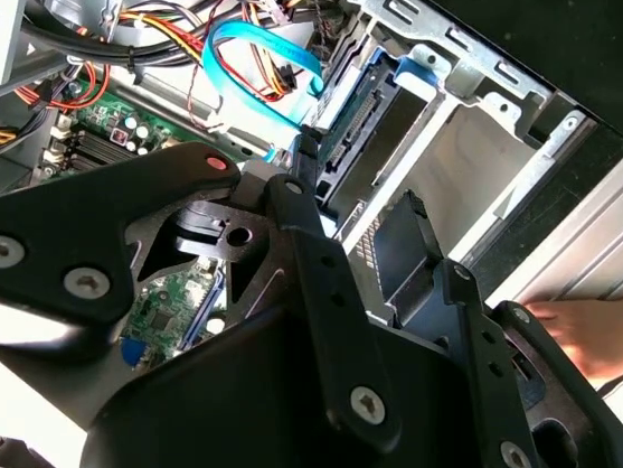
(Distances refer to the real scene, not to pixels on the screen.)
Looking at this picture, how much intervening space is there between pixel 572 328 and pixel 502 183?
0.929ft

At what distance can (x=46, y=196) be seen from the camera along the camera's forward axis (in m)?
0.077

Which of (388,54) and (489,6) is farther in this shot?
(388,54)

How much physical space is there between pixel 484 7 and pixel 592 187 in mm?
84

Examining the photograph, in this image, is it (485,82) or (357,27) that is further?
(357,27)

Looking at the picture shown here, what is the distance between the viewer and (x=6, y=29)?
154mm

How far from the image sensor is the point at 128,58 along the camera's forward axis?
258mm

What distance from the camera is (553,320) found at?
0.405 m

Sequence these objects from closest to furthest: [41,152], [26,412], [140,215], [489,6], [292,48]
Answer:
[26,412] → [140,215] → [489,6] → [292,48] → [41,152]

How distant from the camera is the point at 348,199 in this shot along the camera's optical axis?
19.8 centimetres

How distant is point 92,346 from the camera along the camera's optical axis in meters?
0.066

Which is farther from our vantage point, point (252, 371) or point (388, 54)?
point (388, 54)

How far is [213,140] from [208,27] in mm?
103

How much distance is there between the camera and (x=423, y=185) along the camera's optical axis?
1.020 ft

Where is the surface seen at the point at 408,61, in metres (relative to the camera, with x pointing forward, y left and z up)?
(0.161, -0.036, 0.064)

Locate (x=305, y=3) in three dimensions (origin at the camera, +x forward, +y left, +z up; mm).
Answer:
(229, 3, 122)

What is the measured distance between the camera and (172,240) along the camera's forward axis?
10.4cm

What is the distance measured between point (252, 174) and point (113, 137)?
0.786 ft

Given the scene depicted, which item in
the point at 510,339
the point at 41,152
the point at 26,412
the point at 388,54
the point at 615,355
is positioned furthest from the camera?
the point at 615,355

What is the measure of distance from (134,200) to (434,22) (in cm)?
11.5

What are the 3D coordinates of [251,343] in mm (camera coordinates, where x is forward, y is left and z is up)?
(76, 10, -18)

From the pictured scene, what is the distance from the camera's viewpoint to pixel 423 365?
0.281 feet

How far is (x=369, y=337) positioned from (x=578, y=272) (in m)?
0.411
